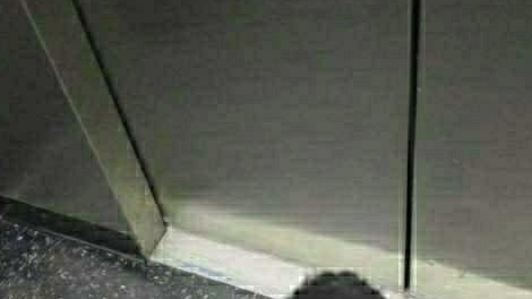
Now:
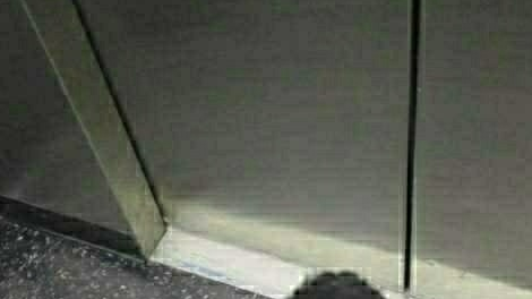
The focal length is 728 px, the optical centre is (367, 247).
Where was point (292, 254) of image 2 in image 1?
[292, 254]
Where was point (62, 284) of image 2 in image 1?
[62, 284]
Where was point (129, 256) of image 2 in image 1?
[129, 256]
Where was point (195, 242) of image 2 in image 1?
[195, 242]
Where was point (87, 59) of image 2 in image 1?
[87, 59]
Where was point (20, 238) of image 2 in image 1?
[20, 238]
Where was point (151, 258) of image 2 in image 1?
[151, 258]
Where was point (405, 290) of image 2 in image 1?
[405, 290]
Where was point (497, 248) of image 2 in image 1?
[497, 248]
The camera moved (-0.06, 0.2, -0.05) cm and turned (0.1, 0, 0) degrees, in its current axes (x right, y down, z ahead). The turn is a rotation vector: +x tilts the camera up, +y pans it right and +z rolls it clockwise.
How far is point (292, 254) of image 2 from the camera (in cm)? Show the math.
Same point in image 1: (292, 254)
Lens distortion: small
Without the rotation = (292, 254) rotated by (-0.1, 0, 0) degrees = (292, 255)
Shift in y = 255 − 254 = 1 px, too small to triangulate
Depth by eye ≈ 124.8 cm
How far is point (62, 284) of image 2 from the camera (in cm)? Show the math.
Same point in image 1: (62, 284)
Lens distortion: small
Without the rotation = (62, 284) rotated by (-0.1, 0, 0) degrees = (62, 285)
Shift in y = 285 − 284 = 1 px, too small to triangulate
Depth by eye ≈ 132.5 cm
